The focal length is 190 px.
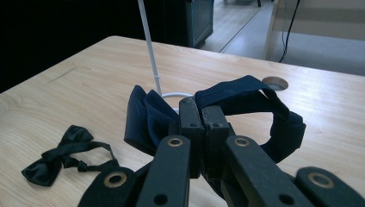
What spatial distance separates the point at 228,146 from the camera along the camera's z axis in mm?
70

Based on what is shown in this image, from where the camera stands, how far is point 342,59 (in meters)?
1.575

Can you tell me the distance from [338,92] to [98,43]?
644 millimetres

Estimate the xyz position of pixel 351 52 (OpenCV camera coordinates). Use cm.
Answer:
(149.2, -44.1, 163.7)

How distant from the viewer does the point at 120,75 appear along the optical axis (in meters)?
0.445

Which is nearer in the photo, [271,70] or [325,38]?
[271,70]

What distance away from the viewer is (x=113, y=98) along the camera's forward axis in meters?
0.379

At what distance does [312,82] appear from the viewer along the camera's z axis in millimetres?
365

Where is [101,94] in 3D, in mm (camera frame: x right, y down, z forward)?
(-171, -19, 394)

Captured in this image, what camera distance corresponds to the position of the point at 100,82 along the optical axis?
0.429 metres

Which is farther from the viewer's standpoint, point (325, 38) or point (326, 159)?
point (325, 38)

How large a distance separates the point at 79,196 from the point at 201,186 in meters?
0.155

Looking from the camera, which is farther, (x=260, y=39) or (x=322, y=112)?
(x=260, y=39)

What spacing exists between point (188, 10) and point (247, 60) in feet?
3.846

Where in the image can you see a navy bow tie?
(146,118)

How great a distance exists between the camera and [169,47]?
53.8 cm

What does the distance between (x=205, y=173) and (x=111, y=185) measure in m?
0.046

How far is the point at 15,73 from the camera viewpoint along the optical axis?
773 millimetres
